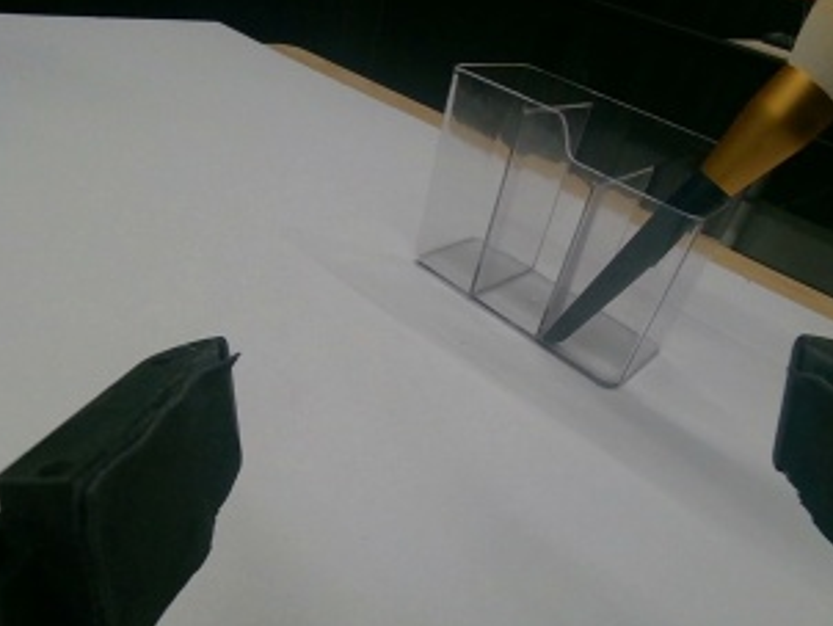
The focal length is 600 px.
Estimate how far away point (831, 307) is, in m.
0.451
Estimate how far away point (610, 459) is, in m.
0.233
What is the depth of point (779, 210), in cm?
159.7
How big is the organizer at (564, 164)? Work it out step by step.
Physical size ≈ 13.1 cm
Edges: (433, 169), (693, 276)
Size in pixels = √((693 - 433)² + (276 - 169)²) = 281 px
